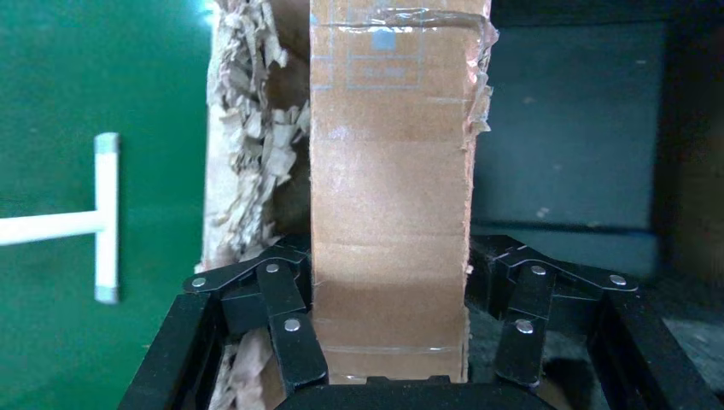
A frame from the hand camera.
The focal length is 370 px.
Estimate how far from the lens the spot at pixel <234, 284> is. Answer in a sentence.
It's about 0.117 metres away.
